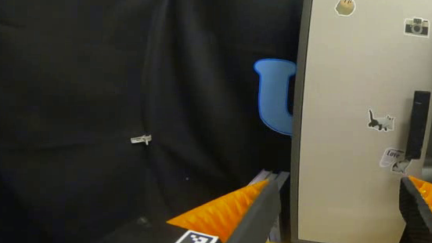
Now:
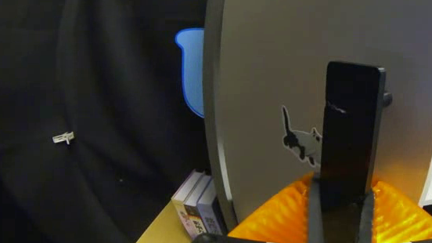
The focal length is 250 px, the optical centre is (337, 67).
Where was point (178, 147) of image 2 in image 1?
[247, 155]
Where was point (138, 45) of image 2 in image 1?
[222, 68]
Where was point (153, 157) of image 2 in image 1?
[225, 157]
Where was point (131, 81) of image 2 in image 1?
[214, 97]
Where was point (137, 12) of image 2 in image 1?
[220, 42]
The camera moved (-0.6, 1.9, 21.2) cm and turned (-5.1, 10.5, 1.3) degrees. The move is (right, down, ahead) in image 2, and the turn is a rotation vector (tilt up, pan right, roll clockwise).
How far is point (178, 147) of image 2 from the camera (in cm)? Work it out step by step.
In image 1: (247, 155)
Lens distortion: too large to triangulate
Depth ≈ 61.0 cm
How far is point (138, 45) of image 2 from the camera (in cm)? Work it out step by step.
In image 1: (222, 68)
Lens distortion: too large to triangulate
Depth ≈ 55.0 cm
